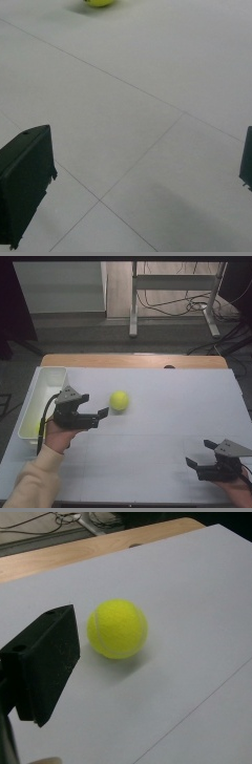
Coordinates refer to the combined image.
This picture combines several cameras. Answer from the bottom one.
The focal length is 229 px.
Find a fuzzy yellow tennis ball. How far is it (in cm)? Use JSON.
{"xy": [118, 629], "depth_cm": 22.6}
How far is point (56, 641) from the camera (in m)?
0.082
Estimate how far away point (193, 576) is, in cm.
41.3
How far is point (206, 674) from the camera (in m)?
0.275
